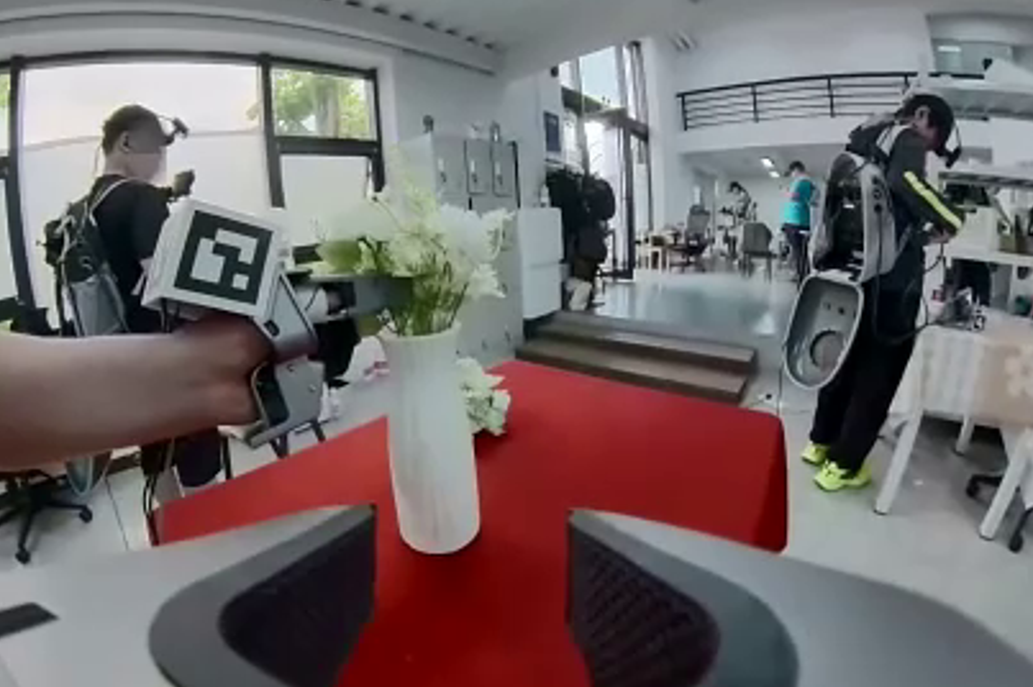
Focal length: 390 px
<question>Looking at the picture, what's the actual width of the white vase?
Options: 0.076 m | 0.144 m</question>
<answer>0.076 m</answer>
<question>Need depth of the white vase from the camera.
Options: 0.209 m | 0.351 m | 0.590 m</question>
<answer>0.351 m</answer>
